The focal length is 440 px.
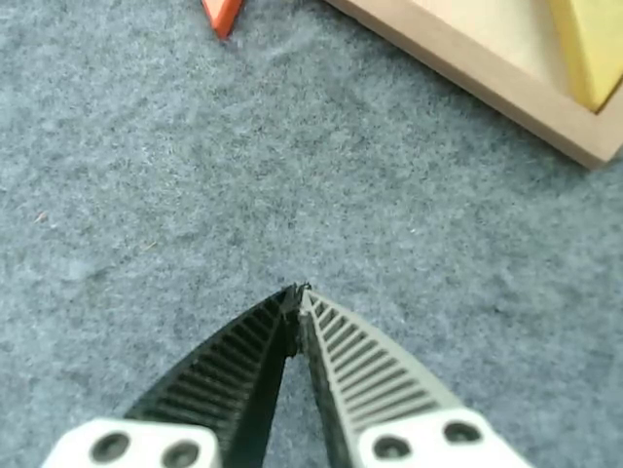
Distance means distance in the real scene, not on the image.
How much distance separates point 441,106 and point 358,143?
0.027 metres

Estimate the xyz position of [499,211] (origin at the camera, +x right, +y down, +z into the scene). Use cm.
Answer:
(5.5, -0.7, 12.8)

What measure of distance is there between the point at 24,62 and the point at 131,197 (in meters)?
0.065

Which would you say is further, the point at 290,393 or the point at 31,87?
the point at 31,87

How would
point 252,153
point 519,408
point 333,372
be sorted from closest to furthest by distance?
point 333,372, point 519,408, point 252,153

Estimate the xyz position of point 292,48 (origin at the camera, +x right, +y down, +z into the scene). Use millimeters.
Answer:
(-5, -60, 141)

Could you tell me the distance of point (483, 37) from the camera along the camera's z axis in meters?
0.131

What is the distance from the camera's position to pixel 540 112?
122mm

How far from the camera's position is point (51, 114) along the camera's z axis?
0.497 ft

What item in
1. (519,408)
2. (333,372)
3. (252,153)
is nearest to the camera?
(333,372)

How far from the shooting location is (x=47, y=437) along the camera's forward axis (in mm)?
142

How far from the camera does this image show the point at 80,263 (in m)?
0.145

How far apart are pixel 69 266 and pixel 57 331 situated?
22 mm

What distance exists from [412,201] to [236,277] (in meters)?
0.059

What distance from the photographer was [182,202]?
0.142 meters

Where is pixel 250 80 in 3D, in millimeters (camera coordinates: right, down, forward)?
(-19, -50, 143)

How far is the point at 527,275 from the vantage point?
12.4 centimetres

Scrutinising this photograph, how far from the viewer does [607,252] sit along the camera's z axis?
0.122 m

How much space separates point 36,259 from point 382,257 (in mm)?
114

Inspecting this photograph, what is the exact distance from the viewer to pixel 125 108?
14.8 cm

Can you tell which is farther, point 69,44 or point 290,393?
point 69,44

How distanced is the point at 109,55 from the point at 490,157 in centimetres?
12.9

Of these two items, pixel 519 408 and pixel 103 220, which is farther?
pixel 103 220
